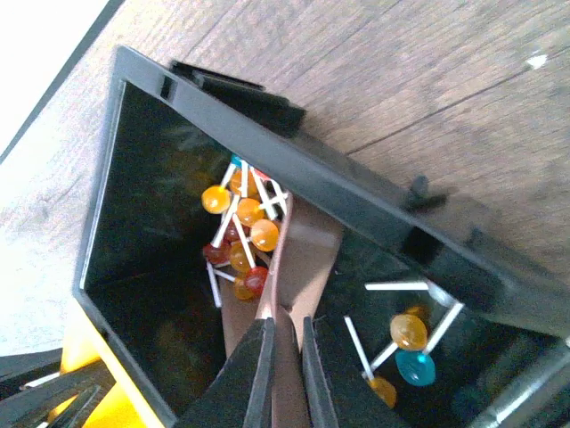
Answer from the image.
estimated depth of the black bin at column 338, row 192 ... 7.6 cm
the spot at column 423, row 237 distance from lens ... 6.6 cm
the spot at column 423, row 396 ↔ the black bin at column 338, row 192 distance ... 11.9 cm
camera range to the spot at column 264, row 101 ... 13.6 cm
depth of the spot at column 423, row 396 ... 14.7 cm
lens-to-spot at column 308, row 31 distance ... 16.4 cm
